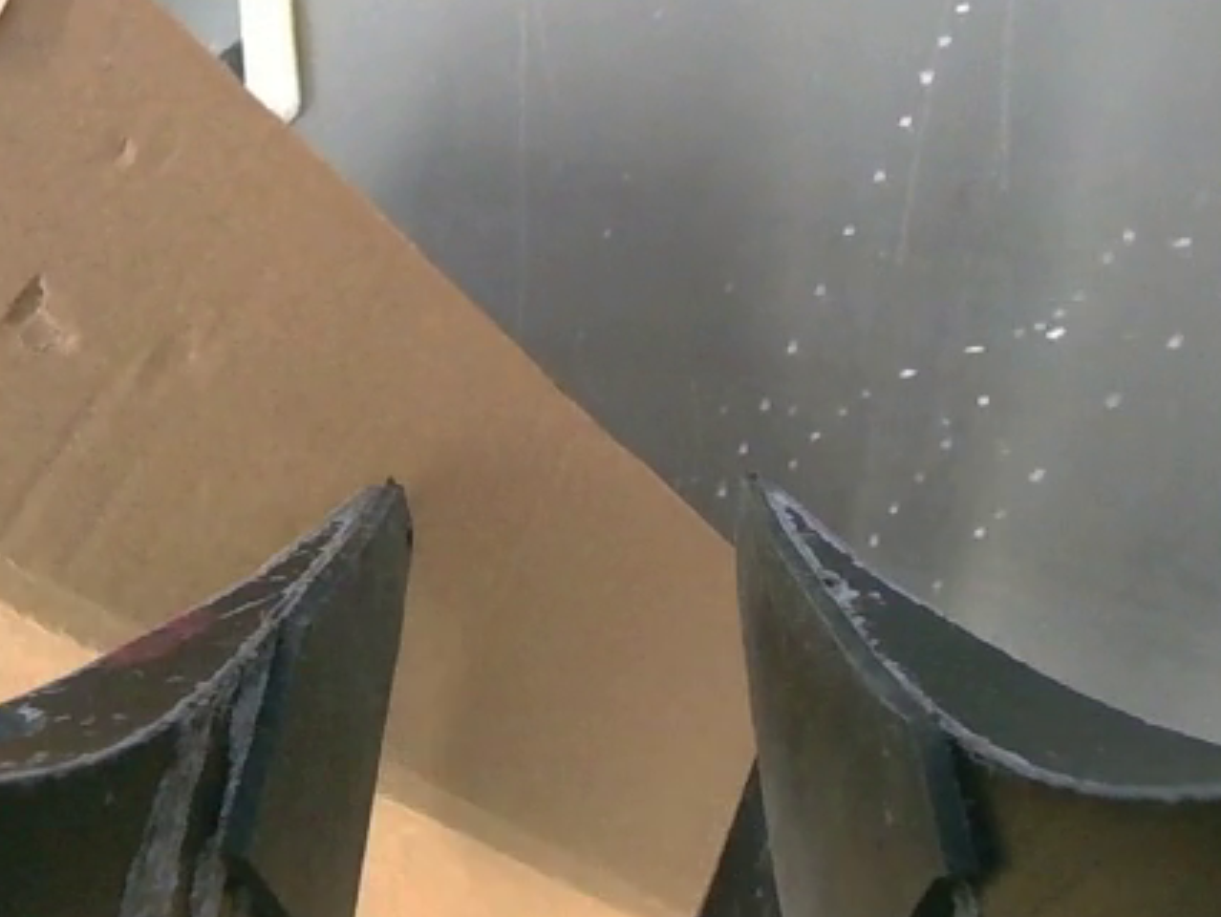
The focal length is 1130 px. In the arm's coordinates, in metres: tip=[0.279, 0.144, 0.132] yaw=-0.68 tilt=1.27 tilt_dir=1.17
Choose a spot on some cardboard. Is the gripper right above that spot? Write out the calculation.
Cardboard: at (47, 333)
Spot straight below the gripper: (950, 576)
Error right in the image ≈ -0.041 m
Error up in the image ≈ 0.021 m
Image right, in the arm's axes = (cos(yaw), sin(yaw)) = (cos(-0.68), sin(-0.68)) = (0.778, -0.629)
Image up, in the arm's axes = (-sin(yaw), cos(yaw)) = (0.629, 0.778)
Move = error right · image right + error up · image up = -0.041 · (0.778, -0.629) + 0.021 · (0.629, 0.778) = (-0.019, 0.042) m
Goal = tip + move = (0.279, 0.144) + (-0.019, 0.042) = (0.260, 0.186) m
Length of the move = √((-0.019)² + 0.042²) = 0.046 m
Lined up (within 0.02 m)? 0.046 ≥ 0.02, so no
